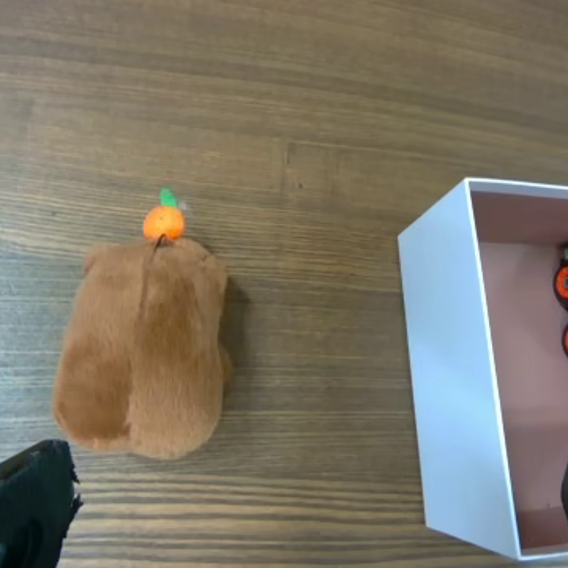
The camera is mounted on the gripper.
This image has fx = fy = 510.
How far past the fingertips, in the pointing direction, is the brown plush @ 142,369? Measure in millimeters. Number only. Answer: 104
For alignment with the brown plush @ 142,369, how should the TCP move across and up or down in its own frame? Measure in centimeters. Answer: 7.4 left, then 5.3 down
